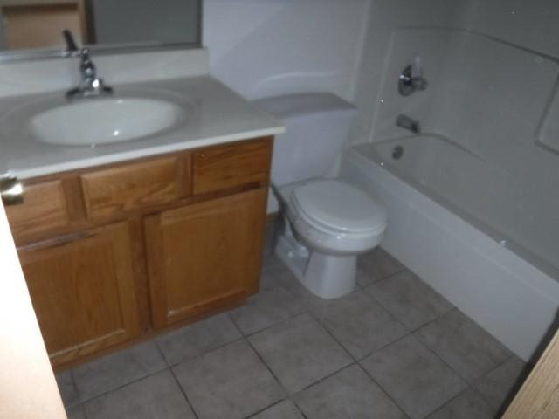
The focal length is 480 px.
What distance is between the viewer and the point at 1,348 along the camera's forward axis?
0.45m

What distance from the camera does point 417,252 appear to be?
7.01ft

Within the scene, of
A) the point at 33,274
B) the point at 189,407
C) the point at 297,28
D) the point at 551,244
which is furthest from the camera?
the point at 551,244

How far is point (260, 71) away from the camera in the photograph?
1.93 metres

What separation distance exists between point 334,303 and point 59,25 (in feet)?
4.64

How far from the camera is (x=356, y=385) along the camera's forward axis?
1.66 metres

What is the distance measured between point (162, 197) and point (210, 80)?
0.56 meters

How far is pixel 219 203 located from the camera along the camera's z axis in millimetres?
1510

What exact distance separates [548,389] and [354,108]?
150 cm

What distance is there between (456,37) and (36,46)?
189 cm

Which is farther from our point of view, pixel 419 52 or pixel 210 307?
pixel 419 52

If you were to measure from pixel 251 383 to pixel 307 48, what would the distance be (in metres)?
1.33

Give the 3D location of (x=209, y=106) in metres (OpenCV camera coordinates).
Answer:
(-0.22, -0.33, 1.52)

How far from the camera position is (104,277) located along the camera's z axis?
1.42 metres

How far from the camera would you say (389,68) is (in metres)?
2.25

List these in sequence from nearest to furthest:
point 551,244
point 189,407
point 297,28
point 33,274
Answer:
1. point 33,274
2. point 189,407
3. point 297,28
4. point 551,244

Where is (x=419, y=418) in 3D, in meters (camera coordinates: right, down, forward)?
(0.46, 0.69, 1.57)

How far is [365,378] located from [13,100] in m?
1.46

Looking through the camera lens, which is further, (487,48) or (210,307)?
(487,48)

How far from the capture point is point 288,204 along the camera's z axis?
6.34 feet

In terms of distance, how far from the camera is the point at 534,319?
5.65 ft

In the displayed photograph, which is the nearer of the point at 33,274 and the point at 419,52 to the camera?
the point at 33,274

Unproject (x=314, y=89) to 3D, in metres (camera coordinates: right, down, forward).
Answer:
(0.16, -0.53, 2.12)
